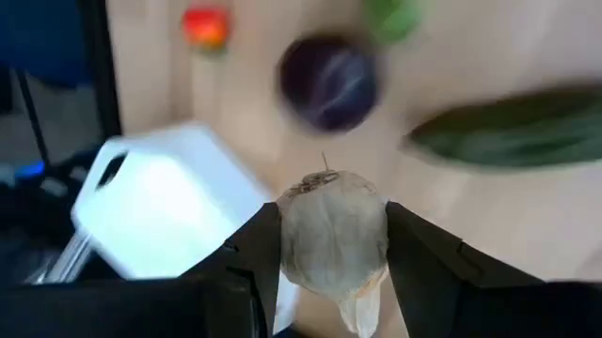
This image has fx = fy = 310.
**Find the distance between the point at x=102, y=53 and the camera. A rough figure will do. Reply in plain English.**
Estimated at 11 in.

**Depth reading at the garlic at x=331, y=236? A rough figure will do. Reply in plain English.**
Around 4 in.

**Camera distance of the point at x=124, y=253? A rough figure will do. Reply in plain English.**
I'd estimate 11 in.

**Identify the one closer to the camera: the point at x=63, y=267 or the point at x=552, y=236. Reply in plain English.**
The nearer one is the point at x=552, y=236.

**The point at x=130, y=166: less than 20 in from camera?**
yes

**closer one? the point at x=484, y=186 / the point at x=349, y=237
Reply in plain English.**
The point at x=349, y=237, I think.

